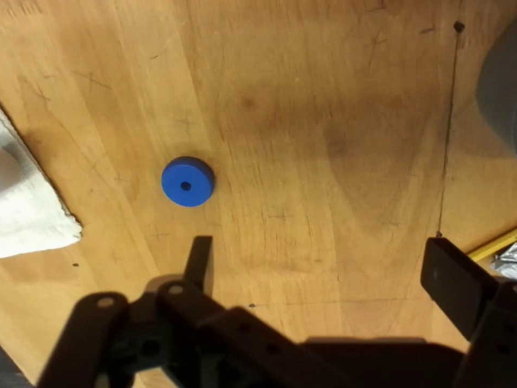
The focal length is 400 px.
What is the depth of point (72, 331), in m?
0.096
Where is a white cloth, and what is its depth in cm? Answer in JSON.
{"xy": [24, 224], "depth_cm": 32.0}
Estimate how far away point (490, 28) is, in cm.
21.1
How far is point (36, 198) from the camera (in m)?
0.305
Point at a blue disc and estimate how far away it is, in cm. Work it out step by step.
Location: (187, 174)
Endpoints: (164, 169), (211, 193)
Apparent size = √((211 − 164)² + (193 − 169)²) = 53 px
Actual size ≈ 3.7 cm
Distance from the camera = focal length × actual size ÷ apparent size = 400 × 3.7 ÷ 53 = 27.9 cm
